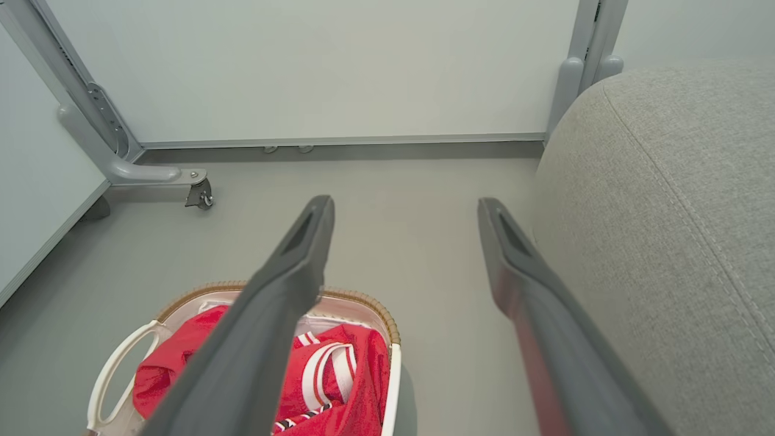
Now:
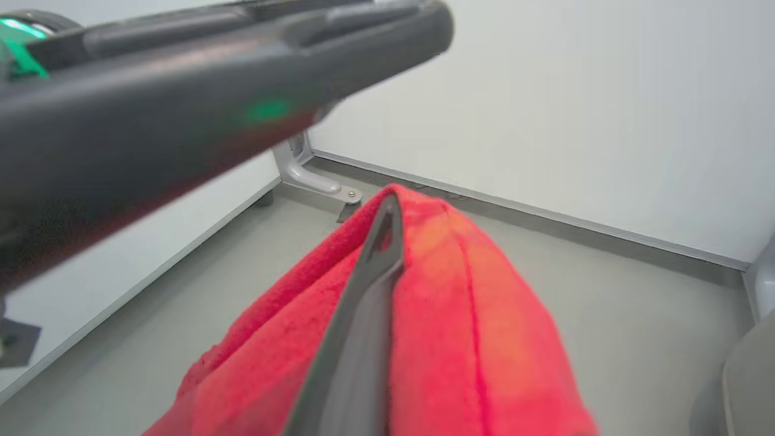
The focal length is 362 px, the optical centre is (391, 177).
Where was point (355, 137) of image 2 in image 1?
[183, 117]
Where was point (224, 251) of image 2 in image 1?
[65, 277]
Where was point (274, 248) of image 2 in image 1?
[124, 256]
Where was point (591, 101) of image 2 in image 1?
[384, 24]
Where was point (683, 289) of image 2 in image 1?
[504, 169]
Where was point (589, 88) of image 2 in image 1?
[378, 12]
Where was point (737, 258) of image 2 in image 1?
[534, 131]
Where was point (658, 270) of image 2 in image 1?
[484, 161]
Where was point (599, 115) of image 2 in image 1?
[395, 35]
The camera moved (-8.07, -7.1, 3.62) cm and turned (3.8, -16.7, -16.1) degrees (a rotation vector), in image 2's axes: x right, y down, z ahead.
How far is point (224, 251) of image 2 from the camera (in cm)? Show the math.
In image 1: (65, 277)
Lens distortion: too large to triangulate
Depth by eye ≈ 78.5 cm
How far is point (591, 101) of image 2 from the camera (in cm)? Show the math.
In image 1: (384, 24)
Lens distortion: small
With the camera's turn undone = (384, 24) rotated by (-3.8, 16.7, 16.1) degrees = (531, 63)
Parallax in x = 531 − 591 = -60 px
Pixels from centre = 531 − 391 = 140 px
Depth = (focal length × move right − pixels from centre × move ahead) / parallax = (362 × (-8.07) − 140 × 3.62) / (-60) = (-2921.34 − 506.8) / (-60) = -3428.14 / (-60) = 57.1 cm
